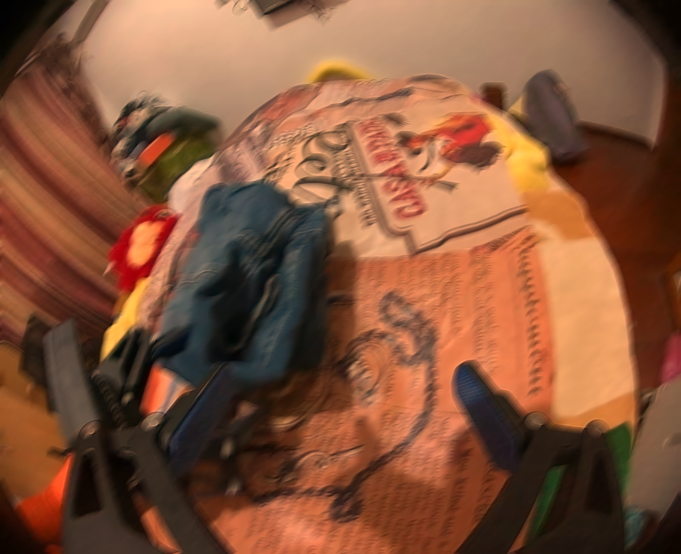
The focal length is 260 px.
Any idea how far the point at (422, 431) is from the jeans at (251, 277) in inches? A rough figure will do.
I get 8 in.
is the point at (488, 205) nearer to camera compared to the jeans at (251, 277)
no
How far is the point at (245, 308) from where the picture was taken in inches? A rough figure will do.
That's 8 in.
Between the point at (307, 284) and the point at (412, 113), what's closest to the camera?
Should be the point at (307, 284).
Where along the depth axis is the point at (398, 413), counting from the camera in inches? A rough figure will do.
Roughly 8 in.
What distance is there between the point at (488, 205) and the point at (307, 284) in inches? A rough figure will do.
Approximately 9 in.
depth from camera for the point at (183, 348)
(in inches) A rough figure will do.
7 in or so.
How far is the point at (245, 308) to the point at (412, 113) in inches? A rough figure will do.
Around 17 in, point to point.
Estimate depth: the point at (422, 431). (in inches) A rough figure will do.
It's roughly 7 in from the lens.
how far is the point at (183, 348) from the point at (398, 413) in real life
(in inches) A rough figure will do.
Roughly 7 in.
